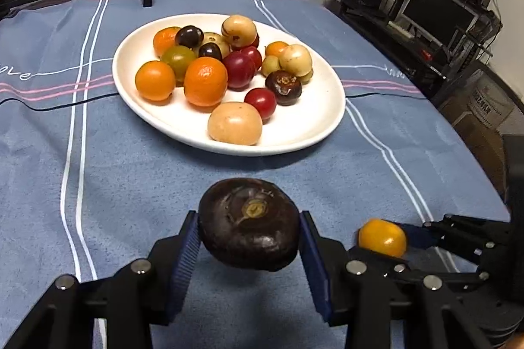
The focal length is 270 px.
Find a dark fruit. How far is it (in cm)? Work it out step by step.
Location: (246, 218)
Endpoints: (198, 218), (299, 229)
Span in pixels = √((299 - 198)² + (229 - 218)²) = 102 px
Physical span ≈ 4.4 cm
Depth = focal length · physical span / span in pixels = 270 · 4.4 / 102 = 11.6 cm
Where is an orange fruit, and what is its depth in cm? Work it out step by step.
Location: (205, 84)
Endpoints: (184, 81), (227, 81)
Span in pixels = 227 - 184 = 43 px
Physical span ≈ 3.9 cm
Depth = focal length · physical span / span in pixels = 270 · 3.9 / 43 = 24.5 cm
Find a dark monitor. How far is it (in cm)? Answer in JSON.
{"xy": [431, 10], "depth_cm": 105.5}
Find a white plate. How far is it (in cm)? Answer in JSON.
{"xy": [301, 125], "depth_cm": 27.1}
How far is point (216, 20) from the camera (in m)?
0.35
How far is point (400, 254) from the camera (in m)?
0.17
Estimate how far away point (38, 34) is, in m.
0.29
